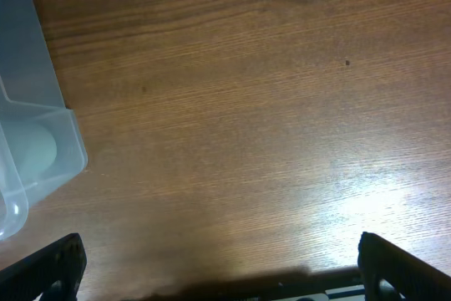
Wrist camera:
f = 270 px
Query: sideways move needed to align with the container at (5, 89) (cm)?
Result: Approximately 24.0 centimetres left.
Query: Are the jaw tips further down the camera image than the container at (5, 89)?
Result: Yes.
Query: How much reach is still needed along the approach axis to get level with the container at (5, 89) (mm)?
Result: Close to 232 millimetres.
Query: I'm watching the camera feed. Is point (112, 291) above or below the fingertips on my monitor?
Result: In the photo, point (112, 291) is below the fingertips.
